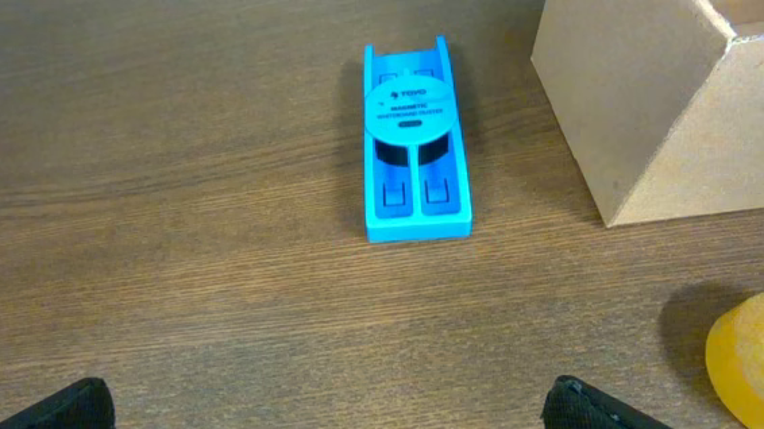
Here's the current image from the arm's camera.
The width of the blue magnetic whiteboard duster at pixel x=417, y=182 is 5.1 centimetres.
The photo places the blue magnetic whiteboard duster at pixel x=417, y=182 at a depth of 22.2 centimetres.
